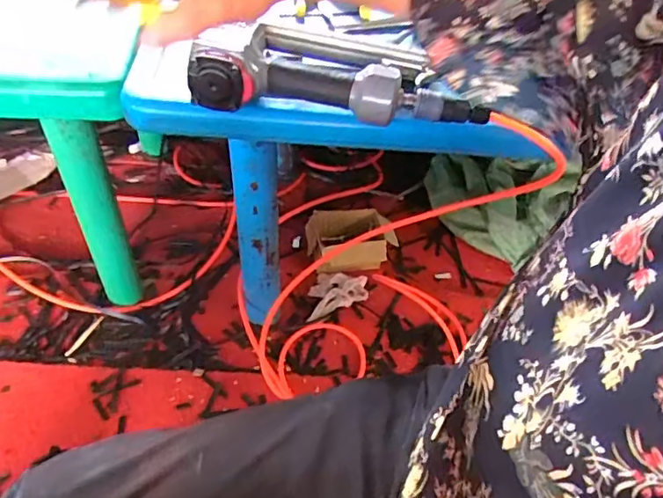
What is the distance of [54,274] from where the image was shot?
103.9cm

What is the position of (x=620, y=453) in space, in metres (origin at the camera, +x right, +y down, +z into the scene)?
(0.095, 0.067, 0.183)

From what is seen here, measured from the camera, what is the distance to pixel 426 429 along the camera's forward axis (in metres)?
0.338

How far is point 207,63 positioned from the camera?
19.71 inches

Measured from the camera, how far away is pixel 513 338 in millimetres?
252

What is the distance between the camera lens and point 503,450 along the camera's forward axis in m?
0.226

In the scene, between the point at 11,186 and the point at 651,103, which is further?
the point at 11,186

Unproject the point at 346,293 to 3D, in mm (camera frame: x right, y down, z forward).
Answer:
(27, 82, 1027)

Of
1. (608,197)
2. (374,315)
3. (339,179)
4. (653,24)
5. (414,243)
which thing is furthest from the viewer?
(339,179)

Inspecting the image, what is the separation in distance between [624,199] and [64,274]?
1.023 metres

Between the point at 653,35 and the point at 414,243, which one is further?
the point at 414,243

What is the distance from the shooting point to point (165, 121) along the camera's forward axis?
1.857 ft

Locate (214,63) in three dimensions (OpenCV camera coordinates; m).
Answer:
(-0.105, -0.167, 0.501)

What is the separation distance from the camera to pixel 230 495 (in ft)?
1.199

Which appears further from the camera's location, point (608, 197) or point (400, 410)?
point (400, 410)

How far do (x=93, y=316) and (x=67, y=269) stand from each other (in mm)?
145

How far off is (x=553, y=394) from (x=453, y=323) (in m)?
0.833

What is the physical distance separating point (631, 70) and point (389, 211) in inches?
36.76

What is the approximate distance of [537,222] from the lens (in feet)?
3.529

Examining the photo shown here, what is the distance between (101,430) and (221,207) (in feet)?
1.683

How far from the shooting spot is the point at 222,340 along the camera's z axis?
3.150 feet

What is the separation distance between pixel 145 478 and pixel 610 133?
0.362 metres

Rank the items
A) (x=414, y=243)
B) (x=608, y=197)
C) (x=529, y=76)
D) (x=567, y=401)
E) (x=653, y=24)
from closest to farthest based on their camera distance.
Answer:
(x=567, y=401) < (x=608, y=197) < (x=653, y=24) < (x=529, y=76) < (x=414, y=243)
